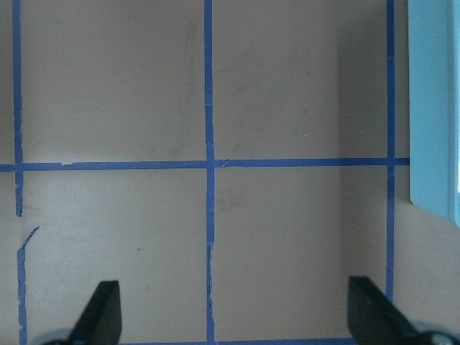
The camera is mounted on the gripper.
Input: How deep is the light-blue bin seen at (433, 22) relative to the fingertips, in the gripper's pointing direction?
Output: 11.2 in
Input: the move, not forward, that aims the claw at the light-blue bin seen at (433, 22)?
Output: right by 9.9 in, up by 7.2 in
